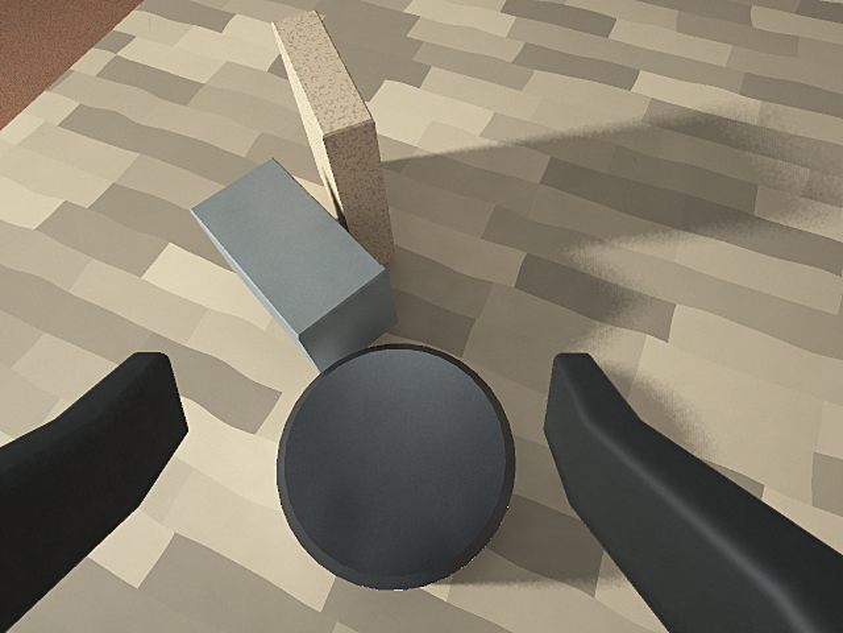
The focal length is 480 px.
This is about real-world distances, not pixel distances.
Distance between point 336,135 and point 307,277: 53 mm
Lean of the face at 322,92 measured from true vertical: 90°
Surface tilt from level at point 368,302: 90°
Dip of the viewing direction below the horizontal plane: 64°
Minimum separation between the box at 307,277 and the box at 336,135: 4 mm
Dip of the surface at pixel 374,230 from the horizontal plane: 90°
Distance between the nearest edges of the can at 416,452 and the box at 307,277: 9 mm
